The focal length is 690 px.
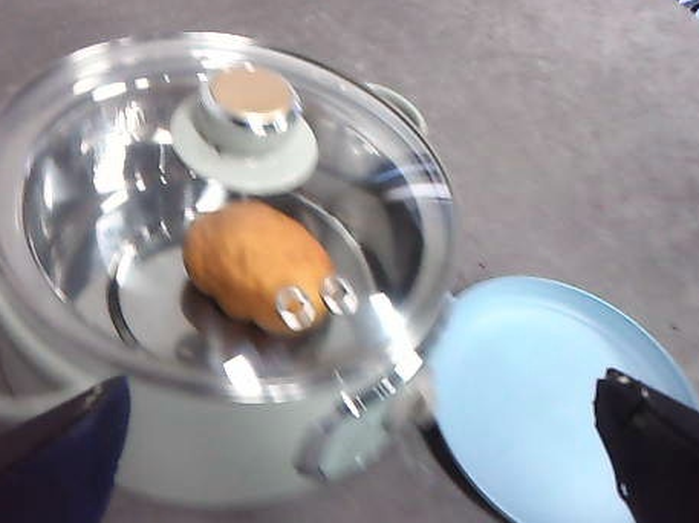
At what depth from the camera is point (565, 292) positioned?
0.53m

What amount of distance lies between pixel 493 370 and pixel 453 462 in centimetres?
7.6

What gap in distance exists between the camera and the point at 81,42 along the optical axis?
62.0 centimetres

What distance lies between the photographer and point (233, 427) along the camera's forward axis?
0.31m

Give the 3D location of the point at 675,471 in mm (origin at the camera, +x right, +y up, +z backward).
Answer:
(50, -32, -105)

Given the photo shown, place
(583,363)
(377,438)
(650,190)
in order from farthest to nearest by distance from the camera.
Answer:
(650,190) → (583,363) → (377,438)

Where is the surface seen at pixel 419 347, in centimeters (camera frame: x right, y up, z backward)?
(3.5, -4.3, -34.4)

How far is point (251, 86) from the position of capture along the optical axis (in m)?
0.32

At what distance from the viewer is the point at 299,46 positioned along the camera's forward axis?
0.69 metres

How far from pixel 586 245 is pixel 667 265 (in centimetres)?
7.5

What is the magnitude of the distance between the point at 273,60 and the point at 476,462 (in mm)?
282

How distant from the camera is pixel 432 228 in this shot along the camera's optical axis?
388mm

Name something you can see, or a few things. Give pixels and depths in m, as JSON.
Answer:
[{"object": "potato", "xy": [257, 262], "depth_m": 0.377}]

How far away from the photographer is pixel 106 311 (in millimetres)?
403

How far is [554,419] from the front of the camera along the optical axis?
1.541 feet

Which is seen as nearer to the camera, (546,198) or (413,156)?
(413,156)

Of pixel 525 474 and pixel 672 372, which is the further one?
pixel 672 372
